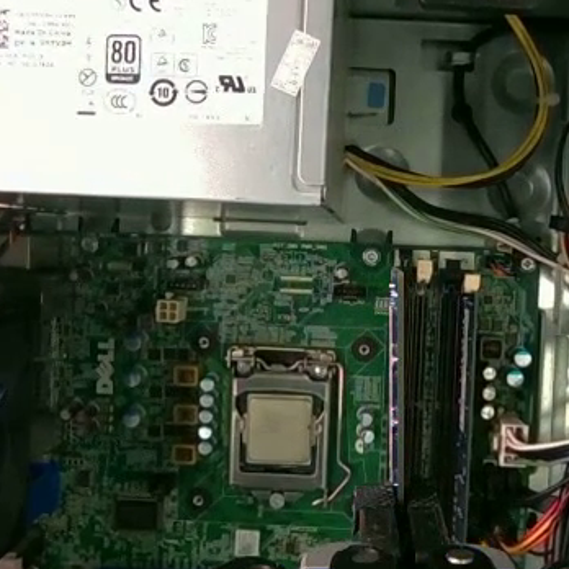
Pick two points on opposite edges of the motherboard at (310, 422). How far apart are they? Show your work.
Physical size ≈ 20.4 cm
Edges: (51, 412), (489, 430)
Size in pixels = √((489 - 51)² + (430 - 412)²) = 438 px
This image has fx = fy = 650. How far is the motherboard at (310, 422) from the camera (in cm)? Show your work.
Distance from the camera = focal length × physical size / size in pixels = 650 × 20.4 / 438 = 30.3 cm
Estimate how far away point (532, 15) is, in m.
0.290
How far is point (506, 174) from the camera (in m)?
0.274
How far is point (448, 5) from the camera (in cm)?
16.3
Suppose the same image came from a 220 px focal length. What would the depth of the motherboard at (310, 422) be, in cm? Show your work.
Distance from the camera = focal length × physical size / size in pixels = 220 × 20.4 / 438 = 10.2 cm
